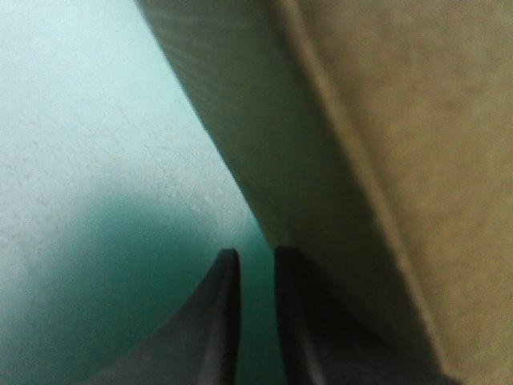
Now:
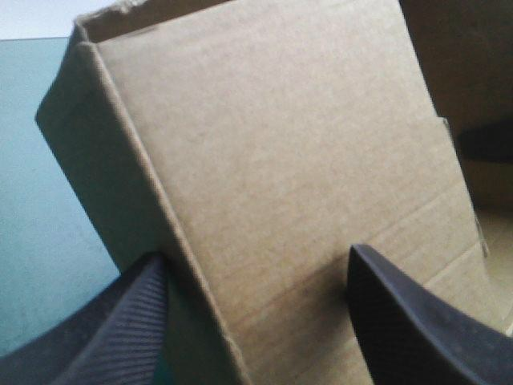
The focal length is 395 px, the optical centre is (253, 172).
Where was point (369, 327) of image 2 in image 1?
on the gripper
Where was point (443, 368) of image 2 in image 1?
on the gripper
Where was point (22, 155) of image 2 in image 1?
out of view
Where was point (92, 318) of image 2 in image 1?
on the gripper
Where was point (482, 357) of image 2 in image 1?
on the gripper
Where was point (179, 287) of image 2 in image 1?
moved
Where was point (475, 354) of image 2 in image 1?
on the gripper
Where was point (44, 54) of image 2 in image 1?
out of view
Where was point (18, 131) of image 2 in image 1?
out of view
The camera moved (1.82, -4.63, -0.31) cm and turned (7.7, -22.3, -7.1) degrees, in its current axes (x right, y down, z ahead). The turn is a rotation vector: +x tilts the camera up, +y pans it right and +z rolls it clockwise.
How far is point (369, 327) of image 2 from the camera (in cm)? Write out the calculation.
Same point in image 1: it moves with the camera, so can't triangulate
Depth ≈ 10.1 cm
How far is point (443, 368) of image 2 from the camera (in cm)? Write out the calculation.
Same point in image 1: it moves with the camera, so can't triangulate
Depth ≈ 6.3 cm
